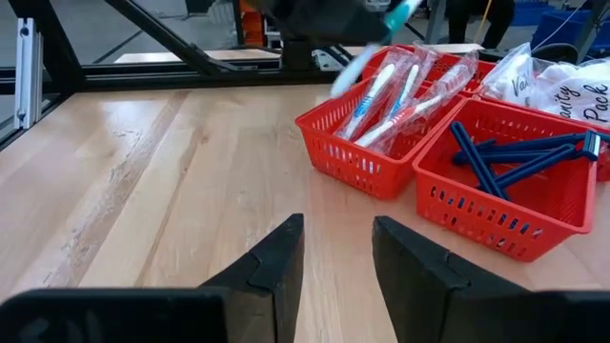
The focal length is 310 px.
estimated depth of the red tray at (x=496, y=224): 21.8 cm.
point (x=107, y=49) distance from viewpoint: 288.1 cm.
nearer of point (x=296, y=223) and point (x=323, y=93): Point (x=296, y=223).
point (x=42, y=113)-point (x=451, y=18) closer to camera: Point (x=42, y=113).
